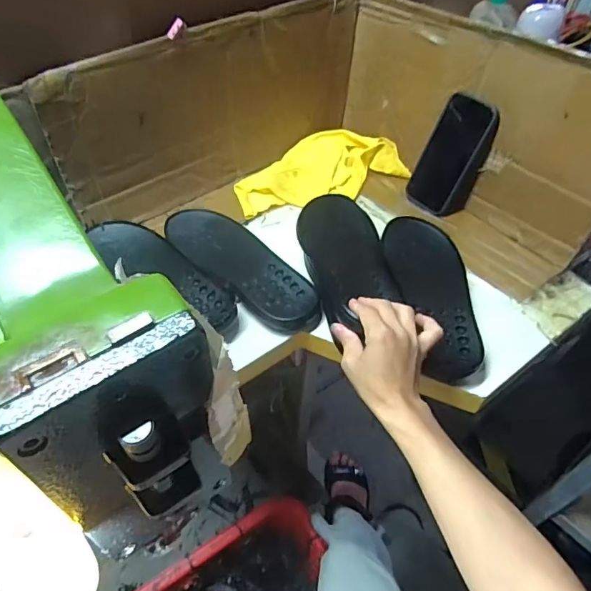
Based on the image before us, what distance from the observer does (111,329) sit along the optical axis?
15.1 cm

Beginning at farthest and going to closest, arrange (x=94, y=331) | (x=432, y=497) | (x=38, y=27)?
(x=38, y=27)
(x=432, y=497)
(x=94, y=331)

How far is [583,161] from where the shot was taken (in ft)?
2.160

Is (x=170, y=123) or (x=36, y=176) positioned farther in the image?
(x=170, y=123)

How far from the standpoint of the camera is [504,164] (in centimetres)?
73.2

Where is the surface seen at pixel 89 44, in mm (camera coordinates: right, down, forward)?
(-262, -316, 593)

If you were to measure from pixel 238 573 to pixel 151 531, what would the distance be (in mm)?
899

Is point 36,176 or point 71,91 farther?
point 71,91

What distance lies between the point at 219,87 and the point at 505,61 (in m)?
0.399

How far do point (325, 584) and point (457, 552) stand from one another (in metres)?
0.277

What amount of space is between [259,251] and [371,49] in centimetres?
41.9

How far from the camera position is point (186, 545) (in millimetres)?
1131

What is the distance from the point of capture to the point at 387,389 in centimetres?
45.6

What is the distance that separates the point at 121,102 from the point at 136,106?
2.3cm

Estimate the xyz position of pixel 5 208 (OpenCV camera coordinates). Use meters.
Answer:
(-0.139, -0.042, 0.215)

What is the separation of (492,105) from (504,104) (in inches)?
0.60

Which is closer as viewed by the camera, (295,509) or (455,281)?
(455,281)

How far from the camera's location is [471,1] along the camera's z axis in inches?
41.39

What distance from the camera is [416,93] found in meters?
0.799

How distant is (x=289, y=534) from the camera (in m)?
1.035

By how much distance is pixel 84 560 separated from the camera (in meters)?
0.183

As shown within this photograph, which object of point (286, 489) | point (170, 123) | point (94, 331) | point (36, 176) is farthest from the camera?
point (286, 489)

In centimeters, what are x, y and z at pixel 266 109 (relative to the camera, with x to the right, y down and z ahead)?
(-5.4, -31.6, 82.2)
